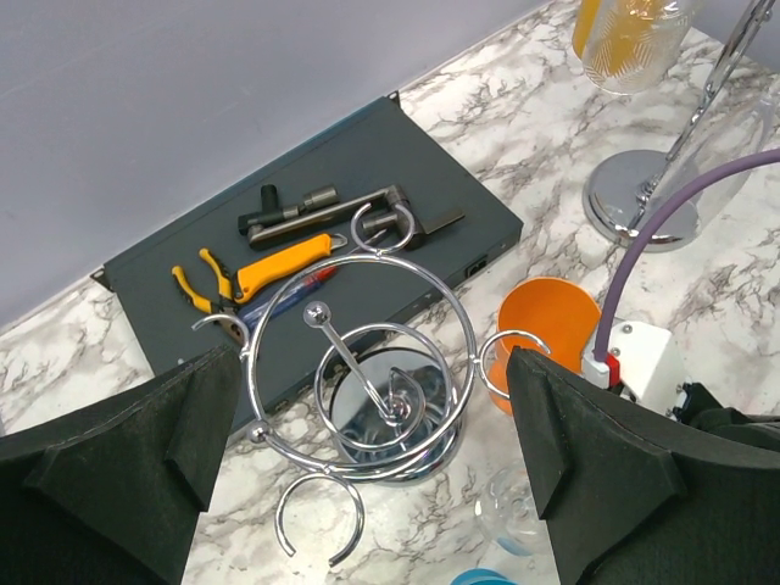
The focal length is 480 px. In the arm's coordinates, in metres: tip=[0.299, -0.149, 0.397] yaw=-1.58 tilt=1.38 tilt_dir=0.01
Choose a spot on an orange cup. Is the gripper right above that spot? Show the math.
Orange cup: at (549, 307)
Where the gripper would land: (407, 445)
Gap right in the image: about 0.118 m
Gap up in the image: about 0.138 m
Image right, in the arm's axes = (cos(yaw), sin(yaw)) = (cos(-1.58), sin(-1.58)) = (-0.009, -1.000)
Image up, in the arm's axes = (-sin(yaw), cos(yaw)) = (1.000, -0.009)
Move = gap right * image right + gap up * image up = 0.118 * (-0.009, -1.000) + 0.138 * (1.000, -0.009) = (0.137, -0.119) m
Goal = tip + move = (0.299, -0.149) + (0.137, -0.119) = (0.436, -0.268) m
Distance to move = sqrt(0.137^2 + (-0.119)^2) = 0.181 m
Lined up (within 0.02 m)? 0.181 >= 0.02, so no
